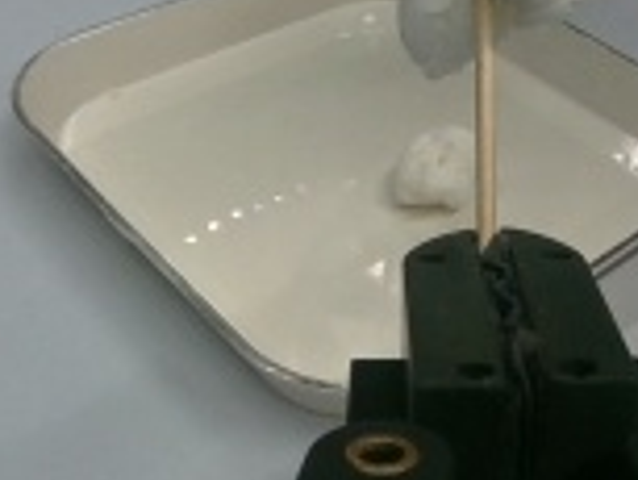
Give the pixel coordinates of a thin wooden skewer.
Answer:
(485, 73)

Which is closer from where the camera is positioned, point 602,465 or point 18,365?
point 602,465

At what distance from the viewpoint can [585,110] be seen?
26.7 cm

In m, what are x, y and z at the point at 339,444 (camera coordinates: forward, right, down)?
(0.073, 0.002, 0.017)

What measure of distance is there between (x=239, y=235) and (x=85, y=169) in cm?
4.9

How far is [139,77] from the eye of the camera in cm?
27.4

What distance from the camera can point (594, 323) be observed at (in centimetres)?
8.4

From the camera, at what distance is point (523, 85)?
10.94 inches

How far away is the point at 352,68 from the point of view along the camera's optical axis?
283 mm

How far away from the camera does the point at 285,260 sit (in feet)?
0.732

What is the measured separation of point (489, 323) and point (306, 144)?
17.4cm

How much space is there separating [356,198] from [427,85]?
0.189 ft

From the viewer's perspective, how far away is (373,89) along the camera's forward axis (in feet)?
0.906

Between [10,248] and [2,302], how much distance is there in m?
0.018

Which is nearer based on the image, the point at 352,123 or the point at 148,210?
the point at 148,210

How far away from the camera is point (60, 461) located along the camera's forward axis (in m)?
0.184

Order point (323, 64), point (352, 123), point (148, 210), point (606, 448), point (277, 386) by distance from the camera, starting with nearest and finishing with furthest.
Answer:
point (606, 448)
point (277, 386)
point (148, 210)
point (352, 123)
point (323, 64)

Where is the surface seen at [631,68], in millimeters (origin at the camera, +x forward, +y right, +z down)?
(256, 90, -49)
